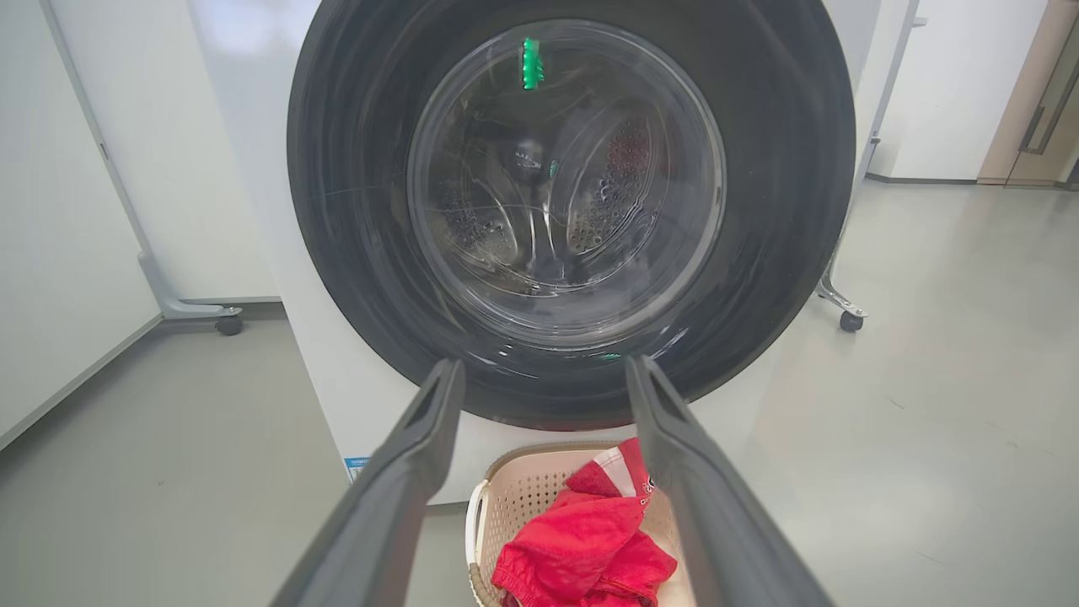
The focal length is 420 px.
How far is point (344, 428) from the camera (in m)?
0.50
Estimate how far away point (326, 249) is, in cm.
36.0
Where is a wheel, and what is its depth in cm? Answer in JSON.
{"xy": [848, 321], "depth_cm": 107.2}
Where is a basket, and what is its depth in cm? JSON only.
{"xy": [515, 494], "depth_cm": 52.8}
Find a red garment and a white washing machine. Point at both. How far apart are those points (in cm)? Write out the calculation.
Red garment: pixel (582, 561), depth ≈ 41.3 cm
White washing machine: pixel (549, 171), depth ≈ 42.9 cm
Offset in the image plane ≈ 39.7 cm
Depth offset = 42.9 − 41.3 = 1.6 cm
Total distance = √(offset in the image plane² + depth offset²) = √(39.7² + 1.6²) = 39.7 cm
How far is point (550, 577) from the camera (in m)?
0.42
